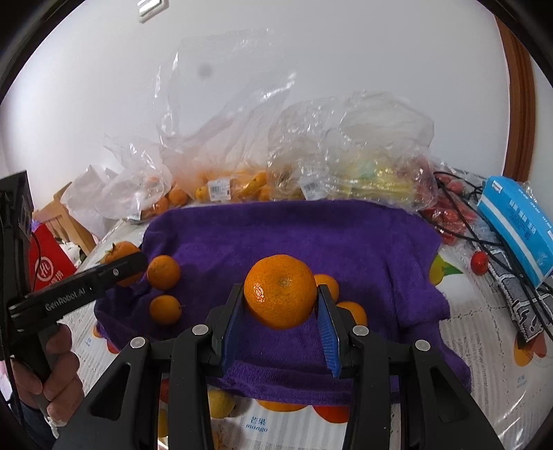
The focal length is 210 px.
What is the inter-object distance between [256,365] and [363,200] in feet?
0.697

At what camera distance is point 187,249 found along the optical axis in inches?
10.94

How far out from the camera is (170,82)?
164 mm

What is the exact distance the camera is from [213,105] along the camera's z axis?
13.10 inches

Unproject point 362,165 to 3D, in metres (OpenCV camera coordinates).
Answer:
(0.096, -0.083, 0.229)

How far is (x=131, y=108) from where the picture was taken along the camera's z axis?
373mm

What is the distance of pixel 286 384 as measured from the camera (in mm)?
109

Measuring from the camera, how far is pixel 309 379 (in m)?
0.107

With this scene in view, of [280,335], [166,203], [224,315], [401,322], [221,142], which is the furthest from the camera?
[166,203]

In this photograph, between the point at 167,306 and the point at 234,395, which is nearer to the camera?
the point at 234,395

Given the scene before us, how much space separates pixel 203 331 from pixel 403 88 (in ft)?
1.457

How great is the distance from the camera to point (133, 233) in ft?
1.148

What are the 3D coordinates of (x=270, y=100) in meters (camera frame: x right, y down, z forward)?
(-0.012, -0.150, 0.201)

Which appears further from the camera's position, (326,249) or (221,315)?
(326,249)

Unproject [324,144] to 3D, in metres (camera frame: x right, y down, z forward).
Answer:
(0.050, -0.106, 0.228)

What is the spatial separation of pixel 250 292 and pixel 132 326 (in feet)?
0.605

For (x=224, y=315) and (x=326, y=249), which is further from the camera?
(x=326, y=249)

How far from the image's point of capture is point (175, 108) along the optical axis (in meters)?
0.166

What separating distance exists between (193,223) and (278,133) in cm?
17.7

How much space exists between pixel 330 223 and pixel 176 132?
20.2cm

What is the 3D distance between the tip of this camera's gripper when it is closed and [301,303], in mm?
29

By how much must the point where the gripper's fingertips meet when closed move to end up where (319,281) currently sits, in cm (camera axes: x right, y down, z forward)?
(3.1, 0.0, 4.0)

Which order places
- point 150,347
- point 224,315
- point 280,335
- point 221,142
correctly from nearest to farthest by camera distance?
point 150,347, point 224,315, point 280,335, point 221,142

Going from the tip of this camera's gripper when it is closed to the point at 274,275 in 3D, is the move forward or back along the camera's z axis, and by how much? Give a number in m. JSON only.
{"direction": "back", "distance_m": 0.022}

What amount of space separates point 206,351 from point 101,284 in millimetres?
103

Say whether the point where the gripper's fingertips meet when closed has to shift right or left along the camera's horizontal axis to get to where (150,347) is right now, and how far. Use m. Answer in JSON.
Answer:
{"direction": "left", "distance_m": 0.052}

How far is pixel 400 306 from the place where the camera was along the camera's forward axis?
0.149 metres
